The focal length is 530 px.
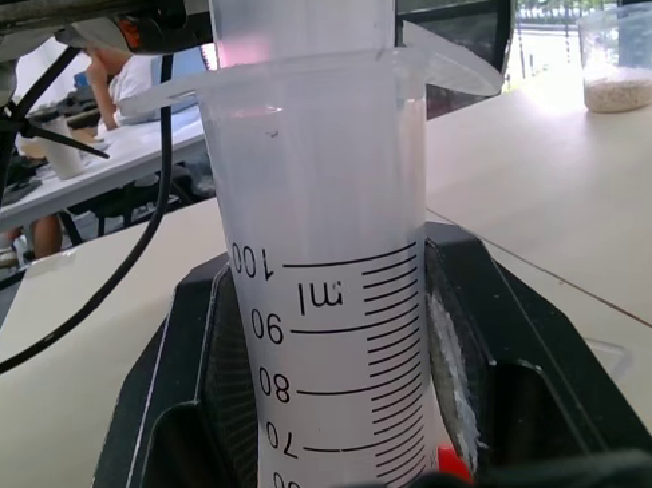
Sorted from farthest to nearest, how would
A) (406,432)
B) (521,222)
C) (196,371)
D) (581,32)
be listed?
1. (581,32)
2. (521,222)
3. (406,432)
4. (196,371)

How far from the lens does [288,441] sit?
8.4cm

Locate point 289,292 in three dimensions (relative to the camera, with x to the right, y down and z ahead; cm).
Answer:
(-0.5, 0.7, 7.6)

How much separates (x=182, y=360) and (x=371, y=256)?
0.029m

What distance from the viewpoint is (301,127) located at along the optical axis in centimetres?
7.0

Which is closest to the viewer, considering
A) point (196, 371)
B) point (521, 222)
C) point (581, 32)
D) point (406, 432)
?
point (196, 371)

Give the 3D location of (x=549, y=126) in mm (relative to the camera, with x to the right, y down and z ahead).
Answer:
(249, -132, 611)

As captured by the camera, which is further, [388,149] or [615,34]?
[615,34]

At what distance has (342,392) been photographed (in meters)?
0.080

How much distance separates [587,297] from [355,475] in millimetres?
272

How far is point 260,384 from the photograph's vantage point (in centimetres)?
8.3

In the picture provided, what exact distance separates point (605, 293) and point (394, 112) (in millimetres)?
288

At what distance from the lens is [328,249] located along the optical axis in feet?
0.242

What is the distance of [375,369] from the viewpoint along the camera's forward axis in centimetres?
8.0

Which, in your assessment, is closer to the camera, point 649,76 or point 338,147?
point 338,147

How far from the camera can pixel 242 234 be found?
7.7 centimetres

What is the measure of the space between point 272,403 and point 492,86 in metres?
0.061

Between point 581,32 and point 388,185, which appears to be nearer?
point 388,185

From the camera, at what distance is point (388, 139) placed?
0.242 feet

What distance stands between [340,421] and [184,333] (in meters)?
0.029

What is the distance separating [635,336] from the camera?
0.279 metres

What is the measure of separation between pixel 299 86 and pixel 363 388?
0.045 metres

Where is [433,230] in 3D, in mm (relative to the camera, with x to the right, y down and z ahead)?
(17, -2, 85)
